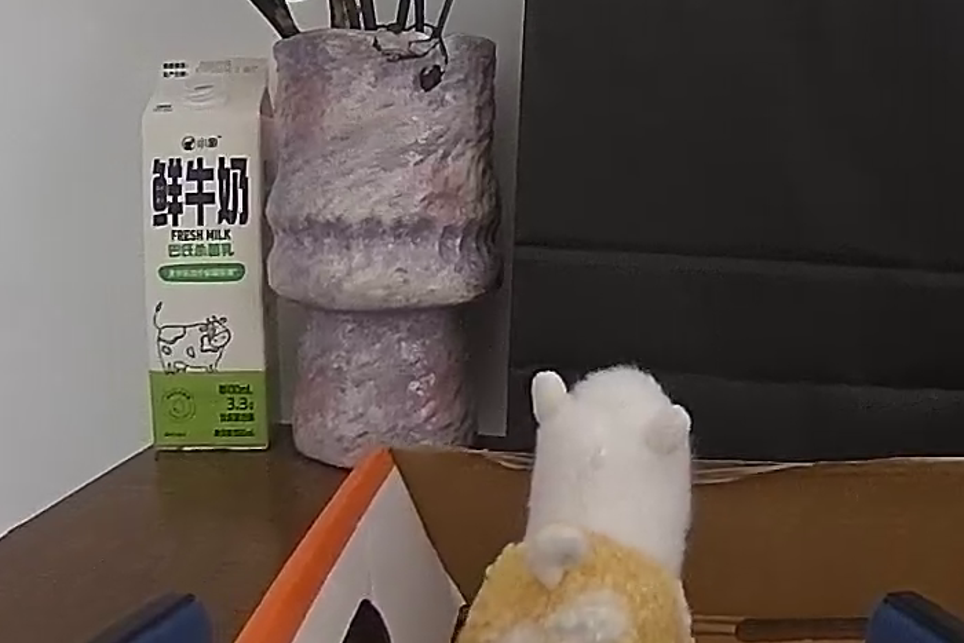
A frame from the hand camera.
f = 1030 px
### Which side of the milk carton at column 207, row 106 is the plush alpaca on in the image, left or right?
(A) right (B) left
(A) right

### Select right or left: which side of the plush alpaca is the black paper bag at column 758, row 106 on in the image?
(A) left (B) right
(B) right

### With respect to the milk carton at column 207, row 106, where is the plush alpaca in depth from the camera: farther or closer?
(A) farther (B) closer
(B) closer

### To put the plush alpaca at the black paper bag at column 758, row 106, which way in the frame must it move? Select up or down.
(A) up (B) down
(A) up

### is the milk carton at column 207, row 106 down or up from the plush alpaca in the frame
(A) down (B) up
(B) up

### The black paper bag at column 758, row 106 is the goal; which way does the plush alpaca move relative to the camera: farther or closer?
(A) farther (B) closer
(A) farther

